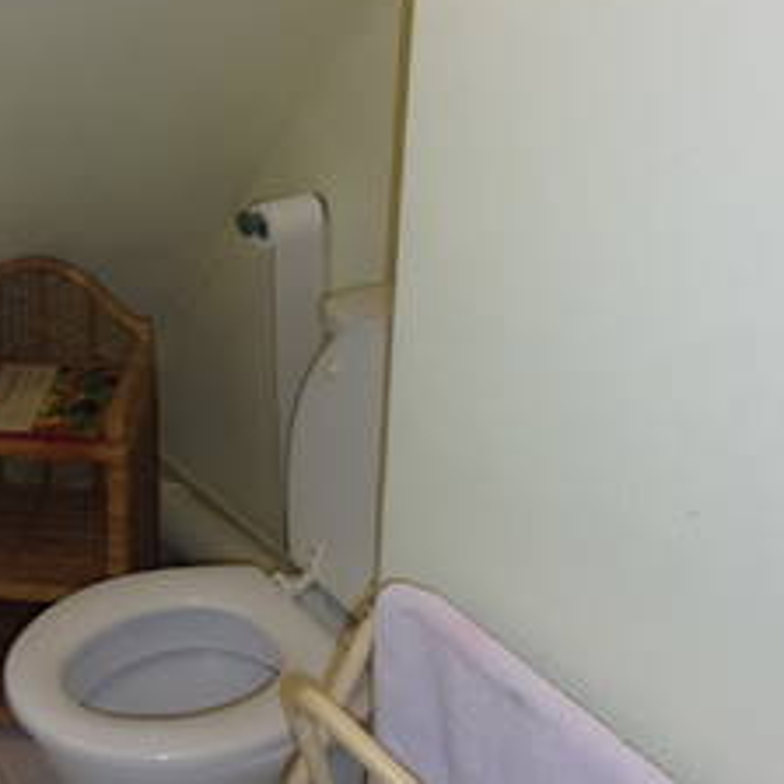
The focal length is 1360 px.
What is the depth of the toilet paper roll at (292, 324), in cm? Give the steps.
Edge pixels: (238, 212), (284, 458)
Actual span ≈ 37.3 cm
Span in pixels = √((284 − 238)² + (458 − 212)²) = 250 px
Depth = focal length × actual span ÷ span in pixels = 1360 × 37.3 ÷ 250 = 202.9 cm
